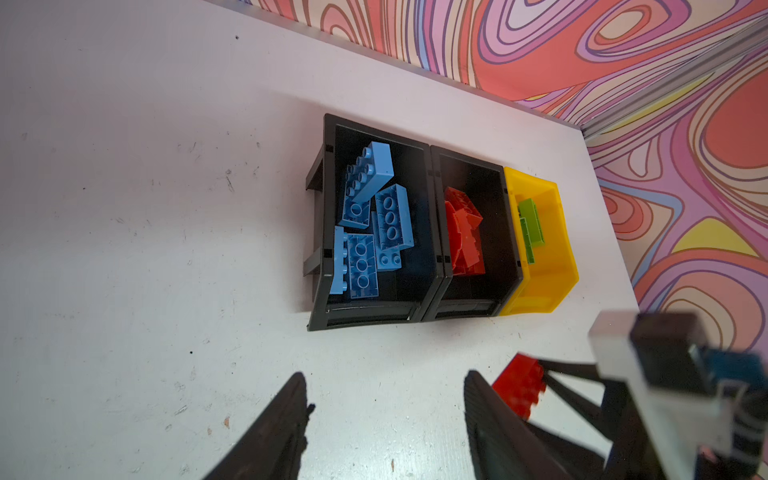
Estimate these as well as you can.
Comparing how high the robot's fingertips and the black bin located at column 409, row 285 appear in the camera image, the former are lower.
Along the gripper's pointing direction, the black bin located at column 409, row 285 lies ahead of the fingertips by 18 cm.
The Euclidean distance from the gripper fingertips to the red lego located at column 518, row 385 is 22 cm.
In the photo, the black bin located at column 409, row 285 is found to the right of the gripper.
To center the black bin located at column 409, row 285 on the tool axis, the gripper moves 3 cm to the right and 9 cm down.
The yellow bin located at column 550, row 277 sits 40 cm from the gripper's fingertips.
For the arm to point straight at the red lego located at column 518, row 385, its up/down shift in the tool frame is 14 cm down.
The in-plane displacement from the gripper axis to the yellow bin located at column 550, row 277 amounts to 25 cm to the right and 15 cm down.
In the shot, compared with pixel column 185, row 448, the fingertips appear higher.
